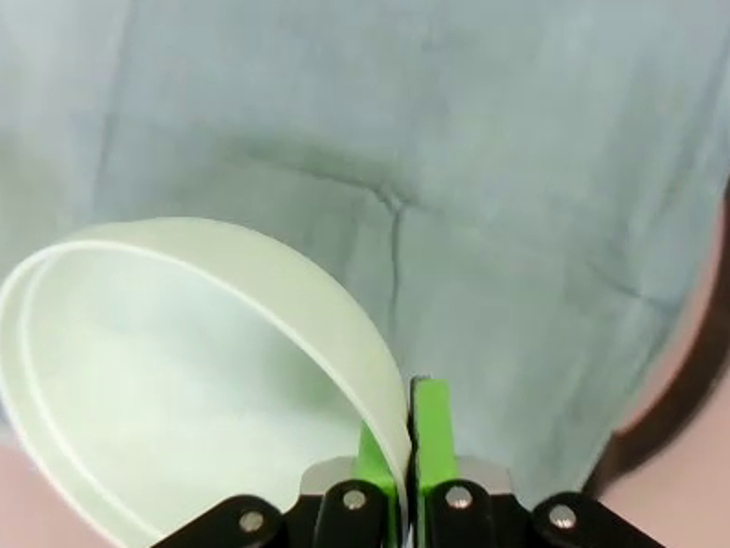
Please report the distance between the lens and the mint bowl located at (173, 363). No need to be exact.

165 millimeters

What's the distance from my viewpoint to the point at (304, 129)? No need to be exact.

202 millimeters

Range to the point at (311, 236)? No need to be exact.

214 millimeters

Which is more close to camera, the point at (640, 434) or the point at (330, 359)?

the point at (330, 359)

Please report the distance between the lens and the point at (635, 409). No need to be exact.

189 millimeters

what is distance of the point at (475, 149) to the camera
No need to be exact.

189 millimeters

